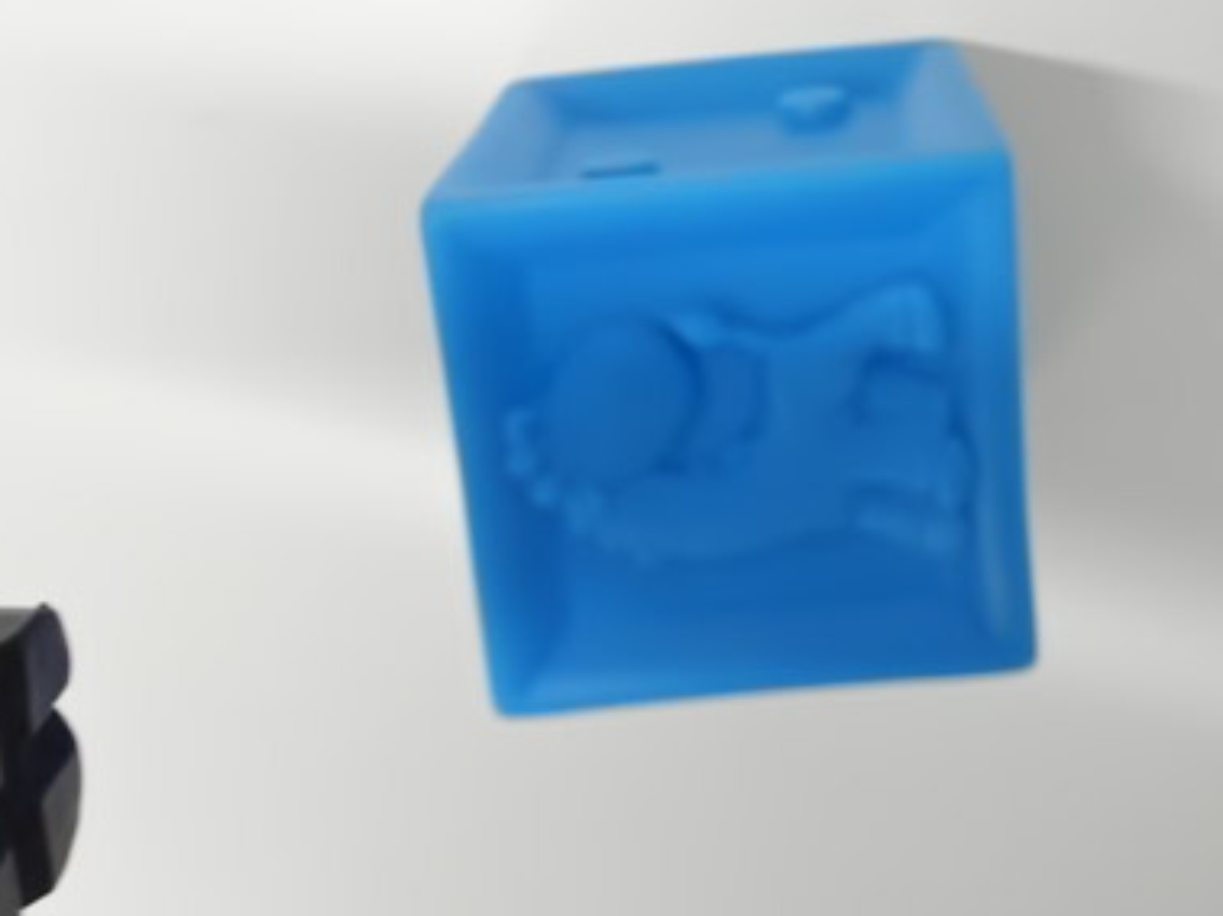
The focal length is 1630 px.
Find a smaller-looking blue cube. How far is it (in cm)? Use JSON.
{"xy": [726, 279], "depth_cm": 14.6}
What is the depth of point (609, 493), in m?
0.151
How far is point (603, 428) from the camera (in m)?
0.149
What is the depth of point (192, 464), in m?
0.208
